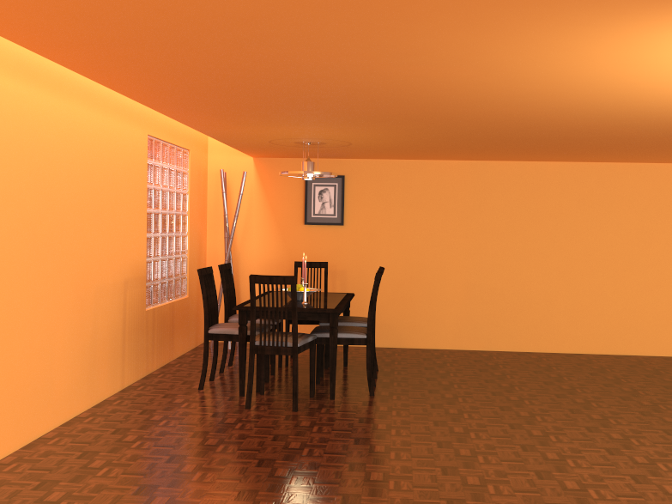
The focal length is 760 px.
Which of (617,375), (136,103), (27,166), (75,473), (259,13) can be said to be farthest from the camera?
(617,375)

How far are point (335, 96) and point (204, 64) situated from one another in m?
0.83

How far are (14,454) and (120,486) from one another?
0.73 m

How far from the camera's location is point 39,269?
3.82 metres

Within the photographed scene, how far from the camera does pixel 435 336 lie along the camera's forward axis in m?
6.91

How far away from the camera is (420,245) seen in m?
6.90

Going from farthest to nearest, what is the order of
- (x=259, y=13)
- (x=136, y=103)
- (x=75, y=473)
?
(x=136, y=103), (x=75, y=473), (x=259, y=13)

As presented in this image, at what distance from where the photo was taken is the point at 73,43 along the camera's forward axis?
268 centimetres

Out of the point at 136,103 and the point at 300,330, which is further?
the point at 300,330

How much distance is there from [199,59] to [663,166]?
16.8 feet

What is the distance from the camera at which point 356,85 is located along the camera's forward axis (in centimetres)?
335

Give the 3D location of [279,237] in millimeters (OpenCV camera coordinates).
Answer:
(-521, -134, 7010)

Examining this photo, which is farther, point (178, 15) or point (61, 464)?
point (61, 464)

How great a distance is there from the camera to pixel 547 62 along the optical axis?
2808mm

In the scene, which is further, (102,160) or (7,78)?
(102,160)

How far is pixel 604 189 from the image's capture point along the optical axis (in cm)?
675

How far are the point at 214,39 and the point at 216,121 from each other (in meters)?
2.07

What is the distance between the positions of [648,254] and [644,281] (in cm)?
24

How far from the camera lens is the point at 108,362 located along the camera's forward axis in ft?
15.6

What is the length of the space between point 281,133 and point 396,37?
2.72m

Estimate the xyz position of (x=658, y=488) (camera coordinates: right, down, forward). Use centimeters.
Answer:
(138, 101, 324)

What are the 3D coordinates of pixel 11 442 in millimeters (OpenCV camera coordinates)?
(-1518, 891, 3574)

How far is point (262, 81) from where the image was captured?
10.9 ft
